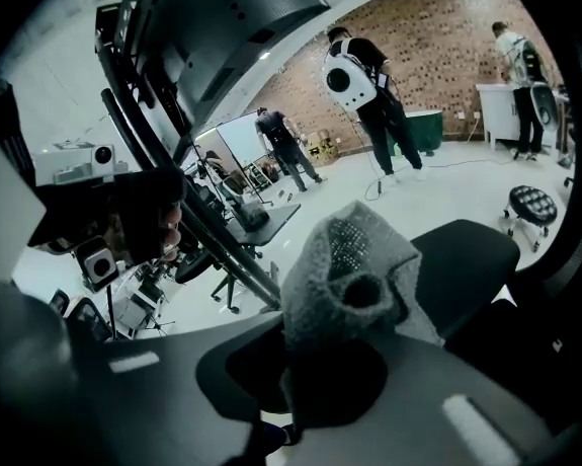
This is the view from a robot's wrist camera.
more remote of the surface at (322, 285) and the surface at (229, 137): the surface at (229, 137)
the surface at (383, 231) observed depth: 0.069 m
less depth (the surface at (358, 193) vs the surface at (340, 333)): the surface at (340, 333)
range to the surface at (388, 315): 0.063 m
sensor-to-surface at (389, 306) distance: 0.063 m
